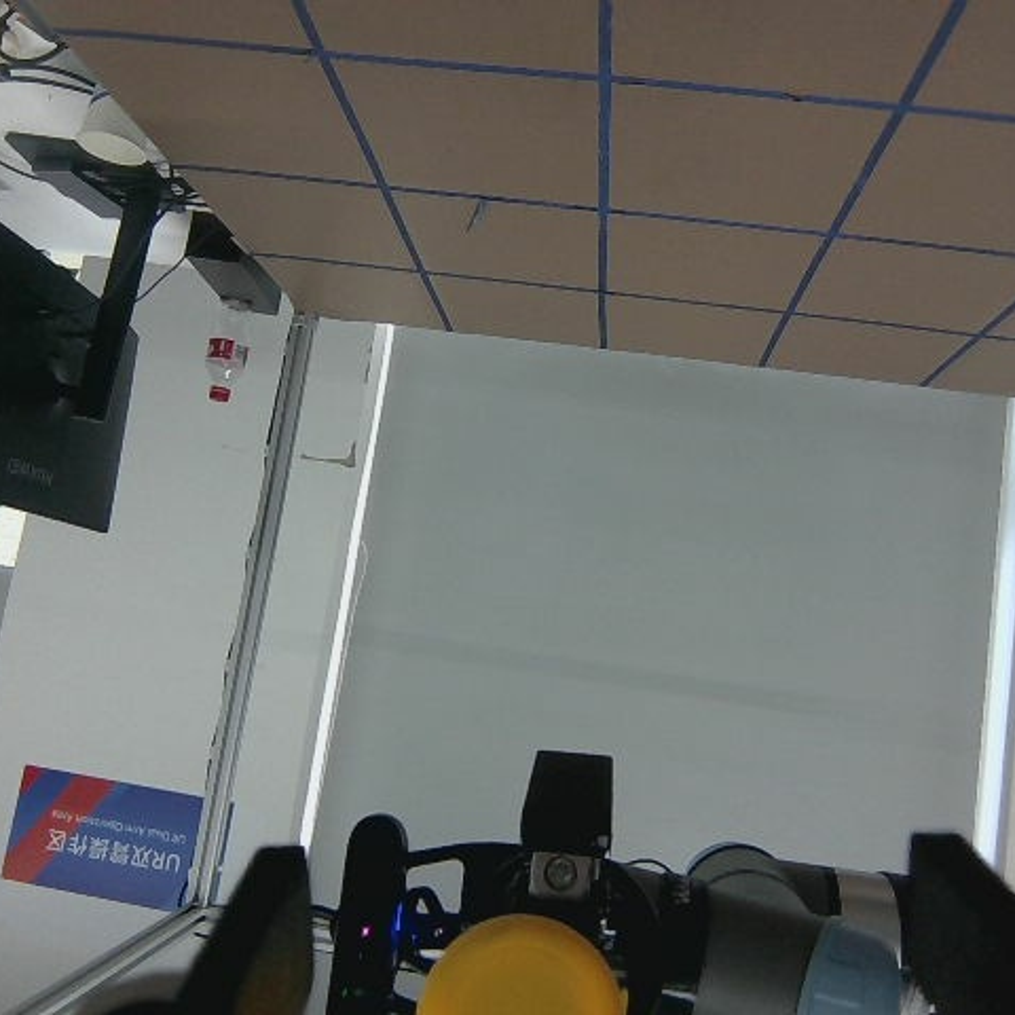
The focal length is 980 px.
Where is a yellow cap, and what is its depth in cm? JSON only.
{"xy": [519, 963], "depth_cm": 21.9}
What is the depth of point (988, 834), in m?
2.404
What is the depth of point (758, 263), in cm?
112.2
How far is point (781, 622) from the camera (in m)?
2.546
